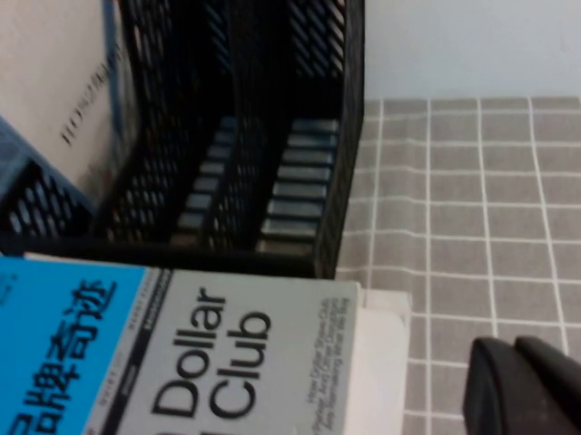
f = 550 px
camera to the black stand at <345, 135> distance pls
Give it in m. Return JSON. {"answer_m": 0.436}
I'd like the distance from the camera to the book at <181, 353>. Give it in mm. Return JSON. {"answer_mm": 281}
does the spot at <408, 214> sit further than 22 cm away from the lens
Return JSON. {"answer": true}
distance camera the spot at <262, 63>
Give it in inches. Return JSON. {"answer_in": 18.0}
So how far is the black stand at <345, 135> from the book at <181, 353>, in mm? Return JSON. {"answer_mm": 230}
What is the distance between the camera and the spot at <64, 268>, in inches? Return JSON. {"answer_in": 12.7}
